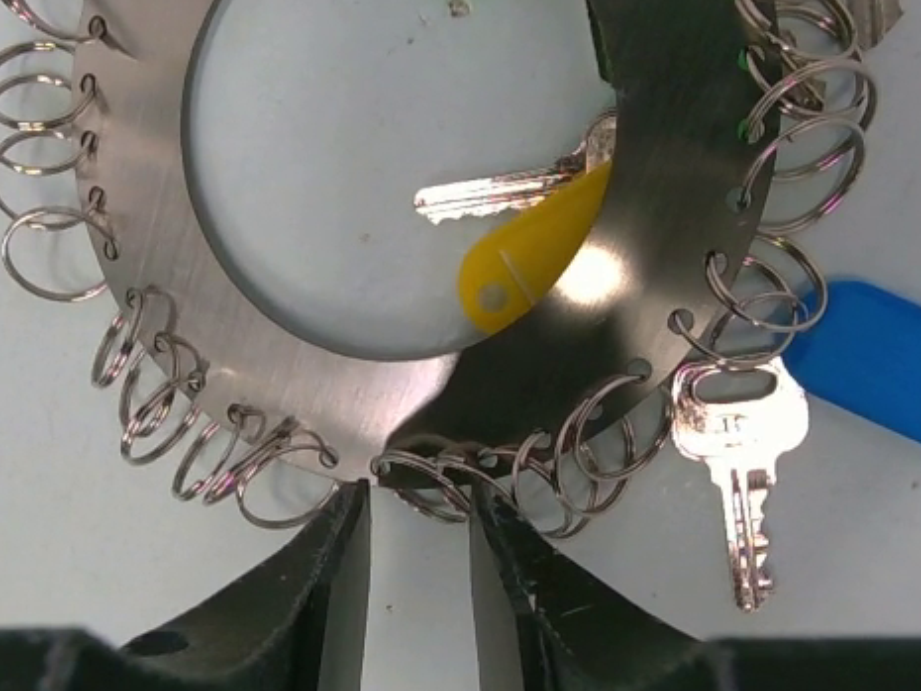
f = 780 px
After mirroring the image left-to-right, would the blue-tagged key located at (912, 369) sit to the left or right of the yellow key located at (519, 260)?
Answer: left
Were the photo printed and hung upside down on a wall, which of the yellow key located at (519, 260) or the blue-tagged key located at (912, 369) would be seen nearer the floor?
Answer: the yellow key
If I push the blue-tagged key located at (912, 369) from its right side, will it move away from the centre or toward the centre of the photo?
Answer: toward the centre
